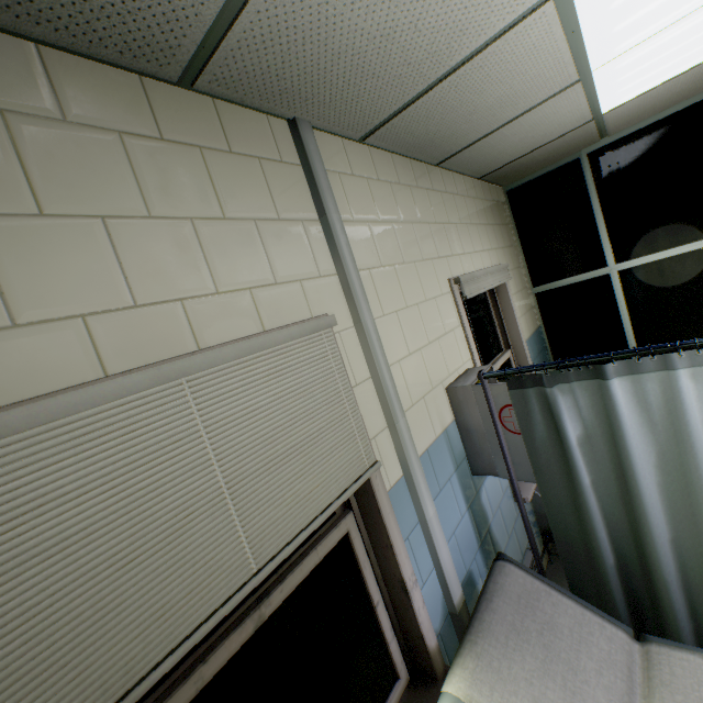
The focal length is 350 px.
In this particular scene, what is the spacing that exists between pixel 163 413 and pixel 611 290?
448 centimetres

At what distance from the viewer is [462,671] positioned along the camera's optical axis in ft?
4.36

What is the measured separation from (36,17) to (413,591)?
2226 millimetres

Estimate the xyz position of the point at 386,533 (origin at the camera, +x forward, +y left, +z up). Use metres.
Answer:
(1.51, -0.15, -0.78)

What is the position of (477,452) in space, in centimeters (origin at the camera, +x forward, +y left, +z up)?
(215, -77, -61)

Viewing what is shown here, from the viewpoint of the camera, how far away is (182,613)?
85cm

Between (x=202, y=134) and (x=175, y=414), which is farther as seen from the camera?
(x=202, y=134)

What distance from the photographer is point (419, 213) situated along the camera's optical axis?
2361 mm

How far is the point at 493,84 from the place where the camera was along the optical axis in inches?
70.3

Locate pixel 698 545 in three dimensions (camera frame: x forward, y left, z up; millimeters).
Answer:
(1504, -1483, -829)

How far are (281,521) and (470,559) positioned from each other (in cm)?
145

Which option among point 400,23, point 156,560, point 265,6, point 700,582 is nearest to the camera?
point 156,560

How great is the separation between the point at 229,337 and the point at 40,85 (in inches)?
30.7

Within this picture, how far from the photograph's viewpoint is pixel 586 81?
214 centimetres

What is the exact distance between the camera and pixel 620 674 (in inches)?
53.7

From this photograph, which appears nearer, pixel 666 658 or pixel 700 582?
pixel 666 658

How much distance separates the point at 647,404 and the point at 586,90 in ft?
6.82

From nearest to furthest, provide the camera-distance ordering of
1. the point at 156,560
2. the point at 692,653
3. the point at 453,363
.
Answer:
the point at 156,560 → the point at 692,653 → the point at 453,363

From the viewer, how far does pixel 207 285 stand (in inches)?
44.1

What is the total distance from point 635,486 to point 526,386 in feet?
1.97

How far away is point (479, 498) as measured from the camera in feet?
7.34

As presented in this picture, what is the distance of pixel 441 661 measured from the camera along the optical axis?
5.25ft

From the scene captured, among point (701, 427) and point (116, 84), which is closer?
point (116, 84)
